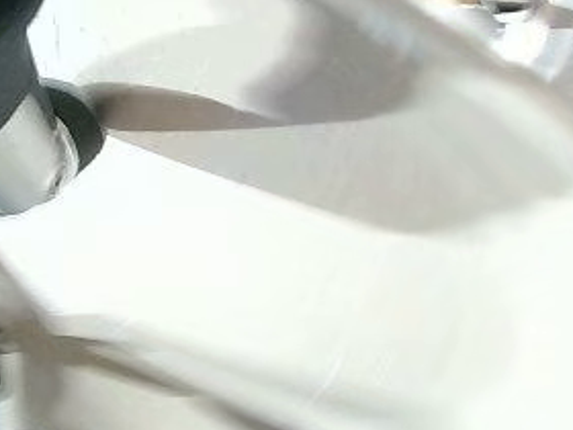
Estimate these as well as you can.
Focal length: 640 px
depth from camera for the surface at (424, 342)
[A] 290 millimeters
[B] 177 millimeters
[B]

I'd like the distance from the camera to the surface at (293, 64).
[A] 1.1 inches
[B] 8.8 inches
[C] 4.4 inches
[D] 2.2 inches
[C]

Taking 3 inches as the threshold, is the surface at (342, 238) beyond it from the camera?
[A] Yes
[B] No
[A]

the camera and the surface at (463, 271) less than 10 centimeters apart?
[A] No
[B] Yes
[A]

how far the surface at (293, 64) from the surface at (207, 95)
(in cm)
1.9 centimeters.

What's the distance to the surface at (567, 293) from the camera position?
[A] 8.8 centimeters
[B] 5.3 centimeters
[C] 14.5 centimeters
[C]

